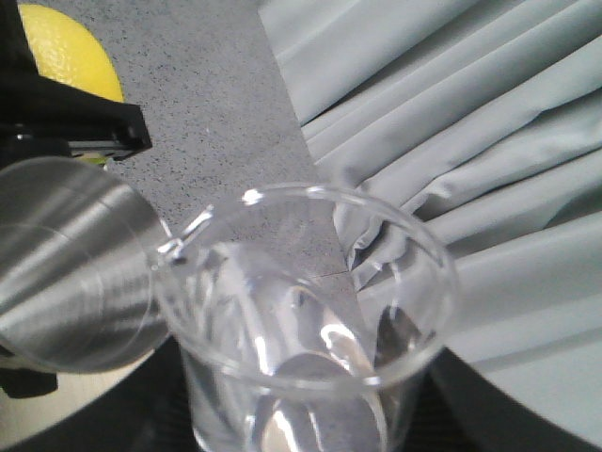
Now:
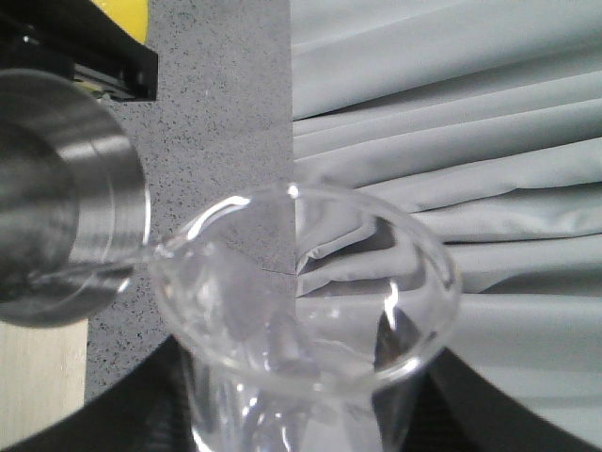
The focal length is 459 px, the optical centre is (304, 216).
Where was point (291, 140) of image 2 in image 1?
[305, 146]
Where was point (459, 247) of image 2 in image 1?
[505, 189]
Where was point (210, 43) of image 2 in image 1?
[196, 84]
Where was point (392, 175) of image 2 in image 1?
[414, 143]
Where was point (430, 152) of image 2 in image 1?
[442, 107]
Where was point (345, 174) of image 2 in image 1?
[367, 159]
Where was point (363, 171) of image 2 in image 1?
[384, 150]
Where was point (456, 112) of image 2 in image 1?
[455, 59]
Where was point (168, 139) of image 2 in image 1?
[185, 185]
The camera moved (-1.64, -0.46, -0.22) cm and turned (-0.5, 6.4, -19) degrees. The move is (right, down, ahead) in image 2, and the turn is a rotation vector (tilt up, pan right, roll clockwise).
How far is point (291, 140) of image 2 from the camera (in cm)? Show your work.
Same point in image 1: (305, 146)
Lens distortion: small
Corrected for the turn = (305, 146) rotated by (0.5, -6.4, 19) degrees = (278, 137)
Parallax in x = 278 - 291 = -13 px
Pixels from centre = 278 - 304 = -26 px
Depth = (focal length × move right - pixels from centre × move ahead) / parallax = (459 × (-1.64) - (-26) × (-0.22)) / (-13) = (-752.76 - 5.72) / (-13) = -758.48 / (-13) = 58.3 cm
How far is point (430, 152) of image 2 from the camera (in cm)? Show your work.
Same point in image 1: (442, 107)
Lens distortion: small
Corrected for the turn = (442, 107) rotated by (0.5, -6.4, 19) degrees = (416, 147)
Parallax in x = 416 - 430 = -14 px
Pixels from centre = 416 - 304 = 112 px
Depth = (focal length × move right - pixels from centre × move ahead) / parallax = (459 × (-1.64) - 112 × (-0.22)) / (-14) = (-752.76 - (-24.64)) / (-14) = -728.12 / (-14) = 52.0 cm
